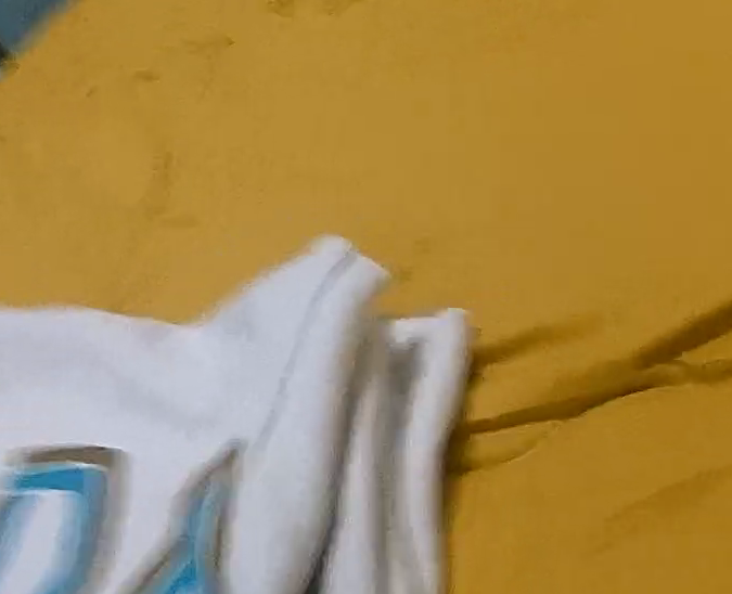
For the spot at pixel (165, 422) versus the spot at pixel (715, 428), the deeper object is the spot at pixel (165, 422).
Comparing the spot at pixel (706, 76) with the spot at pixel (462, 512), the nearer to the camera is the spot at pixel (462, 512).
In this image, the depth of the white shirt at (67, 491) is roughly 23.8 cm.
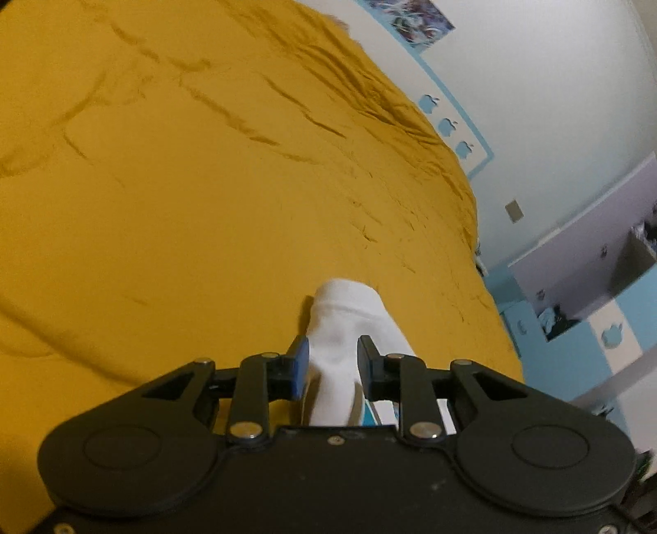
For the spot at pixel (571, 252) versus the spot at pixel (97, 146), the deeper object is the spot at pixel (571, 252).
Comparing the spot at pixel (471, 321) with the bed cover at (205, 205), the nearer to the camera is the bed cover at (205, 205).
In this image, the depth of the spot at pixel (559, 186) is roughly 168.5 cm.
